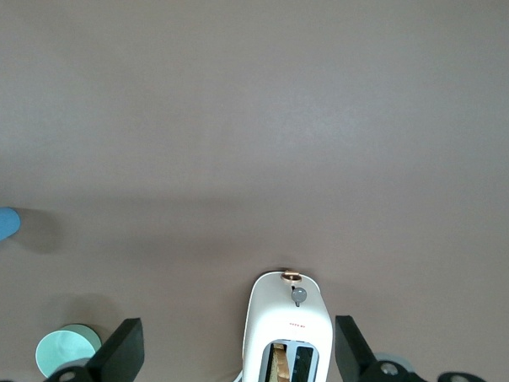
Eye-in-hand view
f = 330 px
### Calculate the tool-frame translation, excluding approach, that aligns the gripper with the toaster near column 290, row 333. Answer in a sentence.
You'd move 59 millimeters to the right and 176 millimeters down.

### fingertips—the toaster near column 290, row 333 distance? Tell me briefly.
About 366 millimeters.

